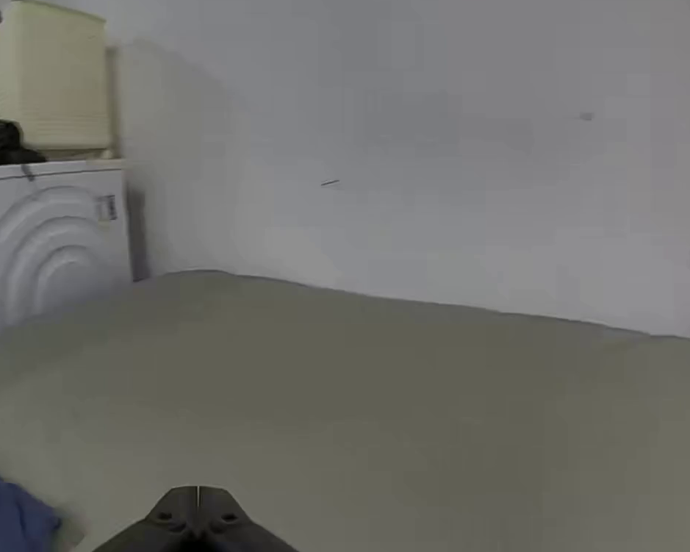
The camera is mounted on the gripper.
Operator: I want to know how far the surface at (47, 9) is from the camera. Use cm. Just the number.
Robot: 79.9
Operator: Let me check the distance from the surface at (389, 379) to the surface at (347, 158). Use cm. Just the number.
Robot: 65.1
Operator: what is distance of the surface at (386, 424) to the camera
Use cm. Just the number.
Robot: 45.8
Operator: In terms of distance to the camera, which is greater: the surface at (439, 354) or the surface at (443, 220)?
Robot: surface at (443, 220)
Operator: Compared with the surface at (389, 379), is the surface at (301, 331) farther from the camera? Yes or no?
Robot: Yes.
